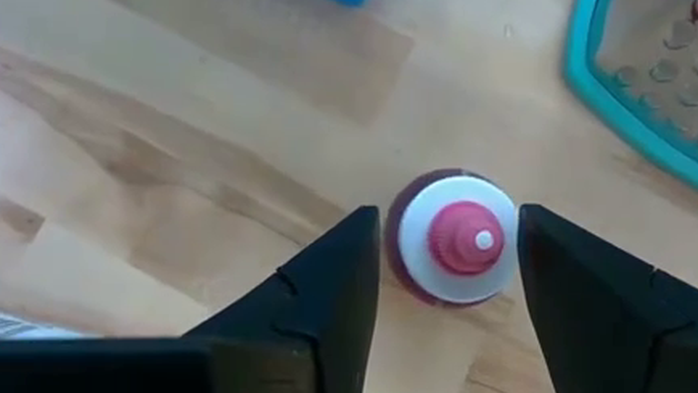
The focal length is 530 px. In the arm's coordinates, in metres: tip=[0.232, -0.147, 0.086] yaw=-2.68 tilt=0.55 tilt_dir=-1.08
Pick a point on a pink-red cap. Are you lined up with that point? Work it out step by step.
Pink-red cap: pixel (452, 235)
Going straight down, the gripper lands at: (462, 234)
Offset right in the picture ≈ -0.004 m
Offset up in the picture ≈ 0.000 m
Picture right, in the arm's axes = (cos(yaw), sin(yaw)) = (cos(-2.68), sin(-2.68)) = (-0.895, -0.445)
Picture up, in the arm's axes = (-sin(yaw), cos(yaw)) = (0.445, -0.895)
Move = offset right · picture right + offset up · picture up = -0.004 · (-0.895, -0.445) + 0.000 · (0.445, -0.895) = (0.004, 0.002) m
New position = tip + move = (0.232, -0.147) + (0.004, 0.002) = (0.236, -0.145) m
Length of the move = √(0.004² + 0.002²) = 0.004 m
Lined up (within 0.02 m)? 0.004 < 0.02, so yes
